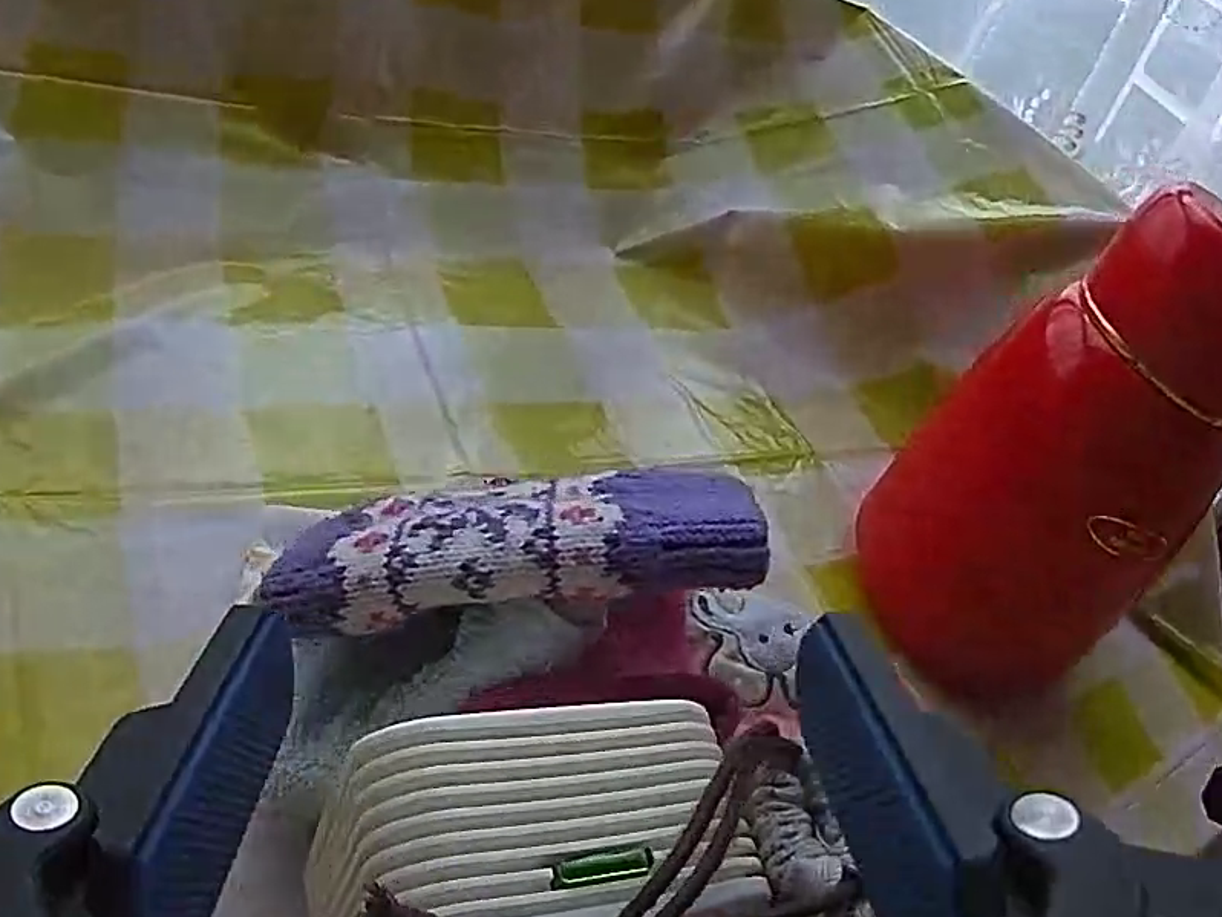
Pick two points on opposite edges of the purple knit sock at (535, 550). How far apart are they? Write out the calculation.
Actual size ≈ 12.9 cm
Edges: (265, 574), (767, 530)
Size in pixels = √((767 − 265)² + (574 − 530)²) = 504 px
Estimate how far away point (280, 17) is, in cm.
49.3
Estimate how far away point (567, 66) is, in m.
0.586
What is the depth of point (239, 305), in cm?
43.4
